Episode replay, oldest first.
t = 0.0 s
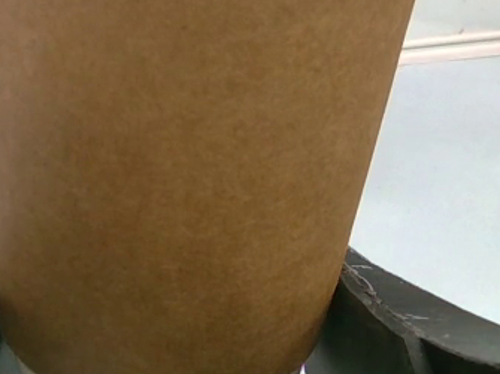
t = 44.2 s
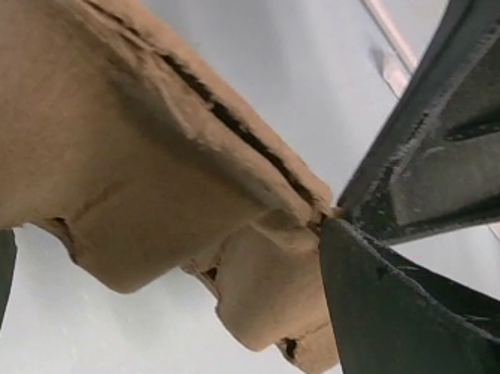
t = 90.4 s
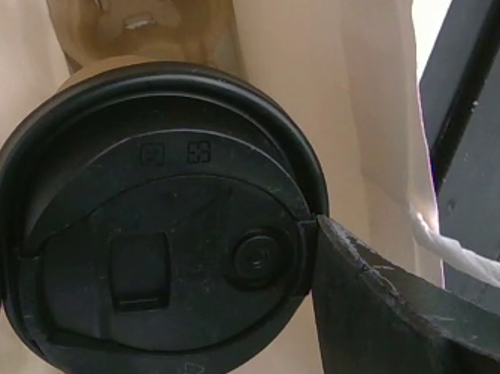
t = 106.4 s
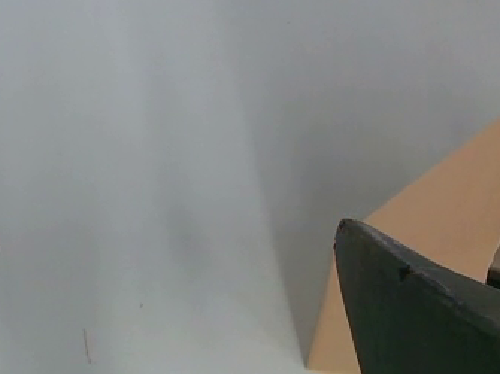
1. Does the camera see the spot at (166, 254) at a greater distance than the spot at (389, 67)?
No
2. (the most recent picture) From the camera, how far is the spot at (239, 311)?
46.8 centimetres
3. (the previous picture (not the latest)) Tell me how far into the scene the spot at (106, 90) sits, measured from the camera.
12.6 centimetres
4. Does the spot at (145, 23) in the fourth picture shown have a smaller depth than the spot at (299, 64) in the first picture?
No
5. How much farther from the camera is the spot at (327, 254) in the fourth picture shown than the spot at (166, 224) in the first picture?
41.4 centimetres
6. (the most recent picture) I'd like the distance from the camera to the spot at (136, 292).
46.1 centimetres
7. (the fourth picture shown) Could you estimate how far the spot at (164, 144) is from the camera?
49.8 centimetres
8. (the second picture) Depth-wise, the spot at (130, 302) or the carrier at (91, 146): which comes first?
The carrier at (91, 146)
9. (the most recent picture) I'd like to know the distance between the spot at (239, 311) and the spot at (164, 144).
15.4 centimetres
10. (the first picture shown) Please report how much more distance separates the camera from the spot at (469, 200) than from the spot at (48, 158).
36.4 centimetres
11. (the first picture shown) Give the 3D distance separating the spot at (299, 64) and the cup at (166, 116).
1.7 centimetres
